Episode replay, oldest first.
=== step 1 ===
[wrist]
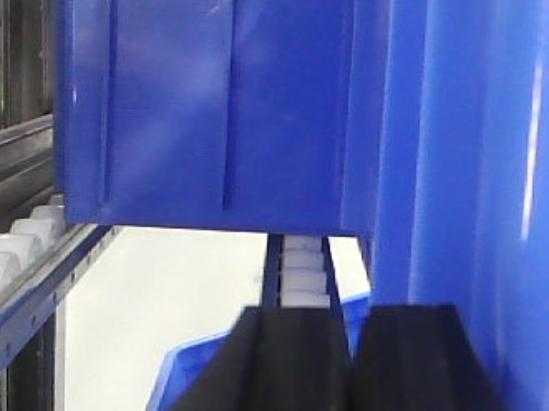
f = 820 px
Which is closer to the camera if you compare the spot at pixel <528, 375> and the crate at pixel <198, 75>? spot at pixel <528, 375>
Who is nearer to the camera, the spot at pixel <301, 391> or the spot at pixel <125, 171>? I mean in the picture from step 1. spot at pixel <301, 391>
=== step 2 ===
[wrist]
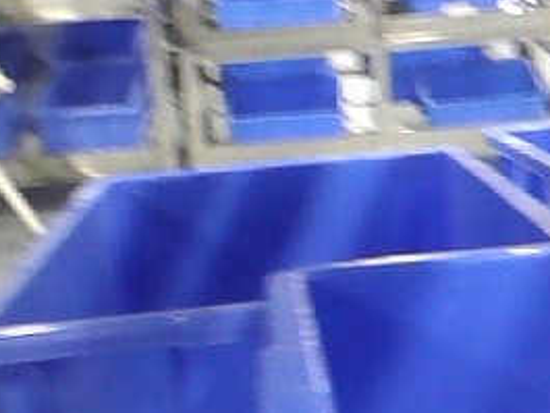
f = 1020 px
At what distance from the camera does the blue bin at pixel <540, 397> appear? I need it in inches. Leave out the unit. 20.1
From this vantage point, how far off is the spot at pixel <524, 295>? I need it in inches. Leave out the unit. 19.6
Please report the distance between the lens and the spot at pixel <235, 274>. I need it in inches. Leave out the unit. 35.7
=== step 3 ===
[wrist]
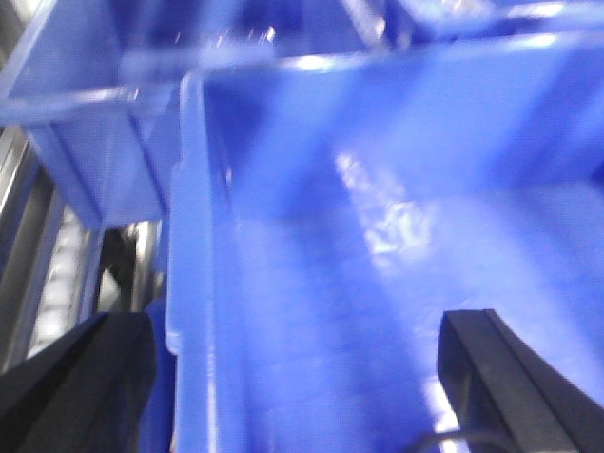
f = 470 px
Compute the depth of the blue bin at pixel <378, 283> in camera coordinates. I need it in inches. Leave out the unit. 16.3
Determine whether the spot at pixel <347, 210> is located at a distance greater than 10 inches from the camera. yep
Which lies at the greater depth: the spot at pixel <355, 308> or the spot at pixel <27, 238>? spot at pixel <27, 238>
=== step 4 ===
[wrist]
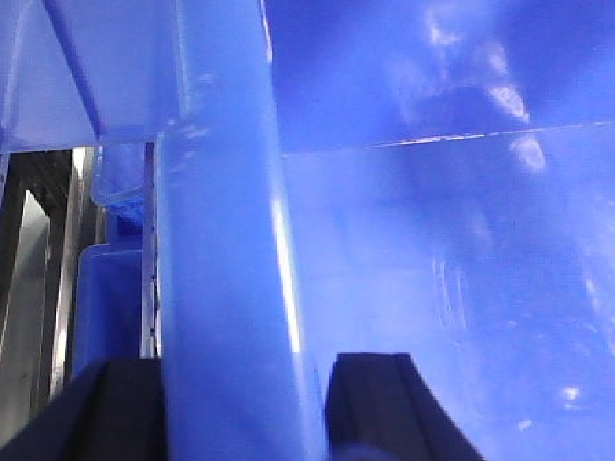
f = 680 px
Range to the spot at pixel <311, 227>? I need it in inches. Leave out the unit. 12.5
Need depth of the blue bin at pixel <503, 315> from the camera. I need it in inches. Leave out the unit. 11.8
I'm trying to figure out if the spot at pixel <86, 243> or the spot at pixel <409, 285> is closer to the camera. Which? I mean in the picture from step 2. spot at pixel <409, 285>
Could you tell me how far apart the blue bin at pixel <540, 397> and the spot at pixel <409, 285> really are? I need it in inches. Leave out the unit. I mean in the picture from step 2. 3.6
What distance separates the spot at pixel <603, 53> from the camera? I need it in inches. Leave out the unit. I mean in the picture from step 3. 14.9
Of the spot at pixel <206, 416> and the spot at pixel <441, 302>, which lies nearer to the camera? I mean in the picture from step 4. spot at pixel <206, 416>
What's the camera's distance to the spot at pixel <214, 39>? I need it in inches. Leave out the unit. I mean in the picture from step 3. 30.3
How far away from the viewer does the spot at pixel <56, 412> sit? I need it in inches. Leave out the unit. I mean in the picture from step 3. 3.2
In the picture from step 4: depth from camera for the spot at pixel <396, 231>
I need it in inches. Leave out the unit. 12.3
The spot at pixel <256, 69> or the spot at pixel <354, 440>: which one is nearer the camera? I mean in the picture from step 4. spot at pixel <354, 440>
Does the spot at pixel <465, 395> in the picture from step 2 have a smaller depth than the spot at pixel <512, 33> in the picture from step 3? nope
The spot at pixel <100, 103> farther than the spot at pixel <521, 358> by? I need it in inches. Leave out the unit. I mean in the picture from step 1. 16.8
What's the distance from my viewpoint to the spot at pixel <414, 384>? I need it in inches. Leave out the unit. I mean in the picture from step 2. 20.0
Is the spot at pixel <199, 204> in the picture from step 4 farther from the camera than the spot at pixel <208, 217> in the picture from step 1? nope
